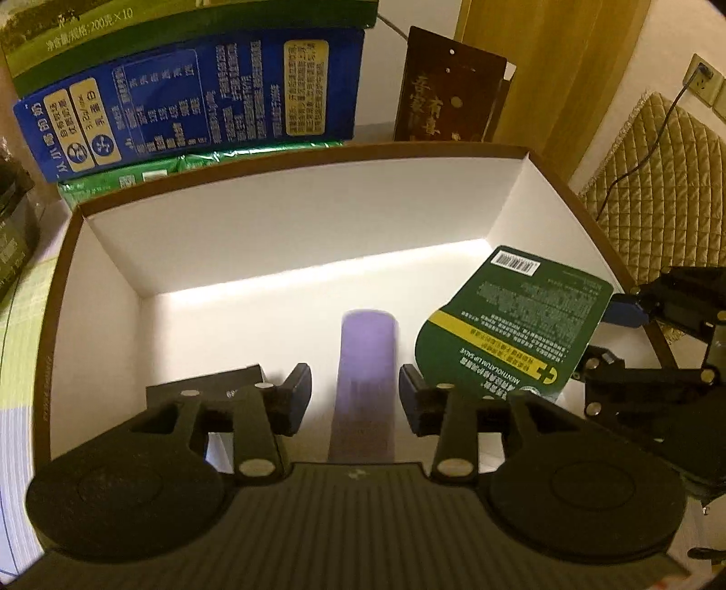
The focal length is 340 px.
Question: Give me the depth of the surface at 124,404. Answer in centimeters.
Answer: 18.1

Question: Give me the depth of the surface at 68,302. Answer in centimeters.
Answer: 14.2

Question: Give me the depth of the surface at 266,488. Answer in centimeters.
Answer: 5.5

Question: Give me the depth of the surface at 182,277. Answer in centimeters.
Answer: 25.5

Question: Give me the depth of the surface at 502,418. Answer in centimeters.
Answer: 8.4

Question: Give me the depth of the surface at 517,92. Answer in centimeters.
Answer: 46.7

